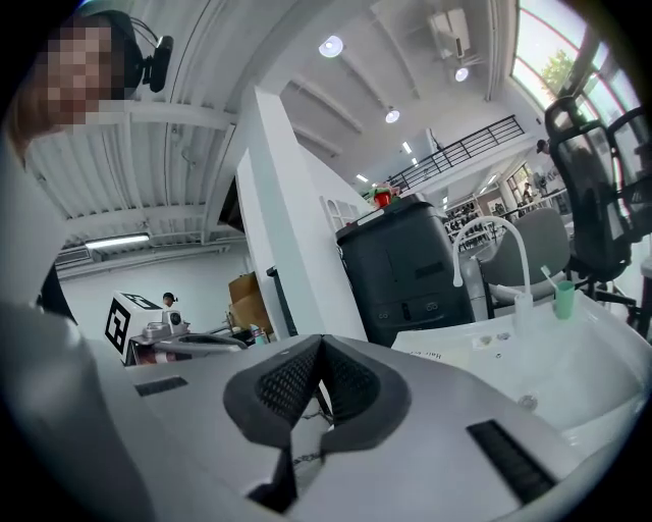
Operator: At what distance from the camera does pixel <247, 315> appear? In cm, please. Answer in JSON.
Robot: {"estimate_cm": 146.6}
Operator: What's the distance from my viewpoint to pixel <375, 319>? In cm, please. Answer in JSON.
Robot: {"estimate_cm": 75.0}
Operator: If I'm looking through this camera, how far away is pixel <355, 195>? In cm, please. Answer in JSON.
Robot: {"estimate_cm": 351.7}
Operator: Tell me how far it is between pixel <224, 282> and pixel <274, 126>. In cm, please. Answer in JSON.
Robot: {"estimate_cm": 392.2}
